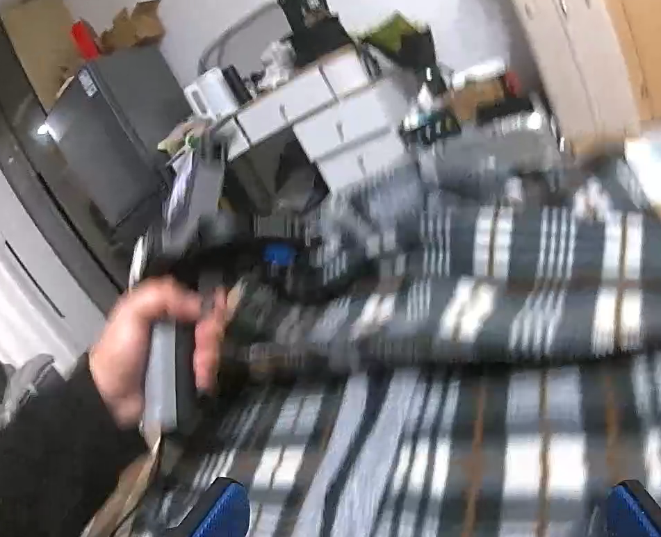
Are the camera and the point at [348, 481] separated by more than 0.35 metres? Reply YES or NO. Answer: NO
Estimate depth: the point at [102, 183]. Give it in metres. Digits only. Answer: 1.767
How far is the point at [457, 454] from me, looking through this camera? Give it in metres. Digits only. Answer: 0.209
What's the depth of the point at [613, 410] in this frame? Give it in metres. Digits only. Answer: 0.175
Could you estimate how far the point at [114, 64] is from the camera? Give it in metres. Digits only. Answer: 1.565
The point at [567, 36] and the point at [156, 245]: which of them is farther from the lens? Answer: point at [567, 36]
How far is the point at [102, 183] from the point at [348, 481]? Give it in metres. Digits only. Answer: 1.955
